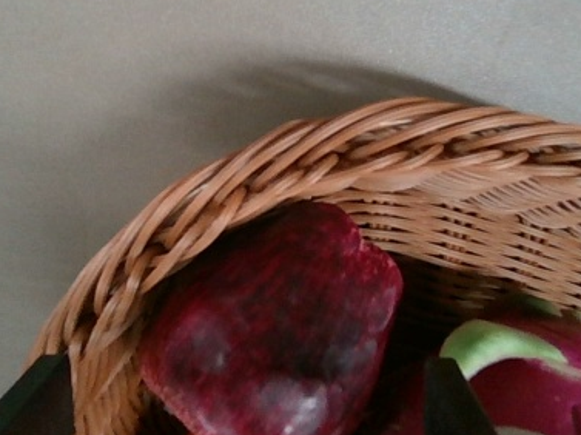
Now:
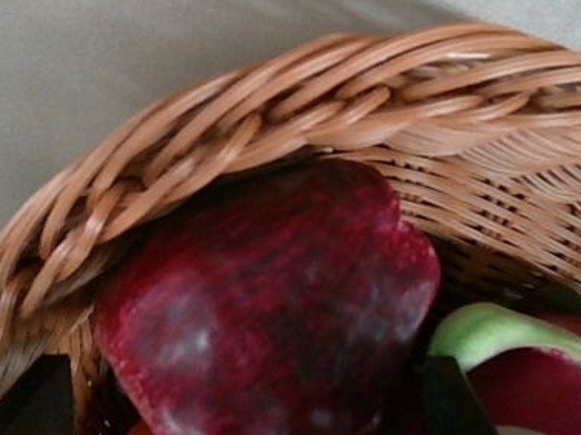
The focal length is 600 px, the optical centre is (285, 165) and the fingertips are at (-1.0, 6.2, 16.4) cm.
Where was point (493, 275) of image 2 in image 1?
[463, 281]
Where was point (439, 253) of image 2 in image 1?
[405, 266]
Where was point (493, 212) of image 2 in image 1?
[453, 229]
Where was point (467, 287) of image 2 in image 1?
[444, 294]
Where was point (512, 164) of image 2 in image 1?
[457, 190]
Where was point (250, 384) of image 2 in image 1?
[260, 388]
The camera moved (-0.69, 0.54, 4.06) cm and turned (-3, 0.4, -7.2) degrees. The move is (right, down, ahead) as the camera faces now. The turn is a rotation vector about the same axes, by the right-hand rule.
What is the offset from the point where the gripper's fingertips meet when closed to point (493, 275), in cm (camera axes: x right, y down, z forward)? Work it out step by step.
Same point in image 1: (463, 281)
Lens distortion: small
Corrected for the turn = (463, 281) rotated by (3, -0.4, 7.2) degrees = (443, 269)
Shift in x = 443 − 493 = -50 px
Pixels from centre = 443 − 285 = 158 px
Depth = (focal length × move right − pixels from centre × move ahead) / shift = (600 × (-0.69) − 158 × 4.06) / (-50) = (-414 − 641.48) / (-50) = -1055.48 / (-50) = 21.1 cm
Right of the camera = (x − centre x) × depth / focal length = (493 − 285) × 21.1 / 600 = 7.3 cm
Down from the camera = (y − centre y) × depth / focal length = (275 − 165) × 21.1 / 600 = 3.9 cm
Offset = (right, down, depth) − fingertips = (7.3, 3.9, 21.1) − (-1.0, 6.2, 16.4) = (8.3, -2.3, 4.7) cm
Between the fingers? no
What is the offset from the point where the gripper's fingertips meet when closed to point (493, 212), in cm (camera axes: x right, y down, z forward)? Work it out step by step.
Same point in image 1: (453, 229)
Lens distortion: small
Corrected for the turn = (453, 229) rotated by (3, -0.4, 7.2) degrees = (440, 217)
Shift in x = 440 − 493 = -53 px
Pixels from centre = 440 − 285 = 155 px
Depth = (focal length × move right − pixels from centre × move ahead) / shift = (600 × (-0.69) − 155 × 4.06) / (-53) = (-414 − 629.3) / (-53) = -1043.3 / (-53) = 19.7 cm
Right of the camera = (x − centre x) × depth / focal length = (493 − 285) × 19.7 / 600 = 6.8 cm
Down from the camera = (y − centre y) × depth / focal length = (212 − 165) × 19.7 / 600 = 1.5 cm
Offset = (right, down, depth) − fingertips = (6.8, 1.5, 19.7) − (-1.0, 6.2, 16.4) = (7.8, -4.7, 3.3) cm
Between the fingers? no
